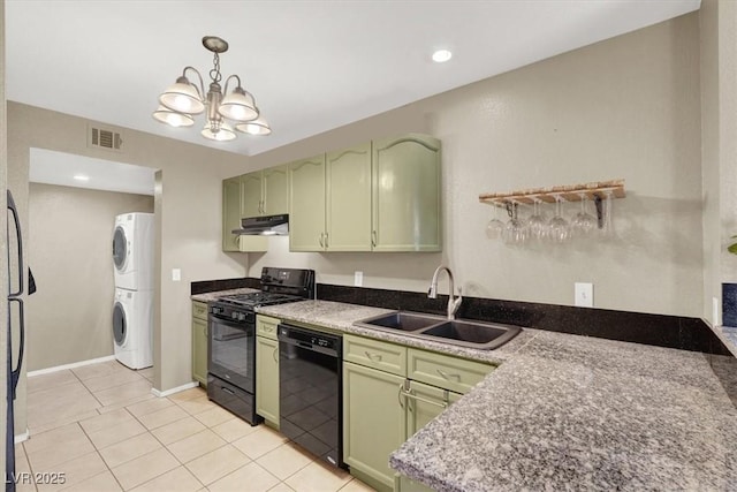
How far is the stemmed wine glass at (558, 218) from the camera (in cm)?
178.6
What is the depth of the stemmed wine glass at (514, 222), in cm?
196.4
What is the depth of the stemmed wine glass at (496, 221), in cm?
204.4
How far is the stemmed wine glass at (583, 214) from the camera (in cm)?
173.7
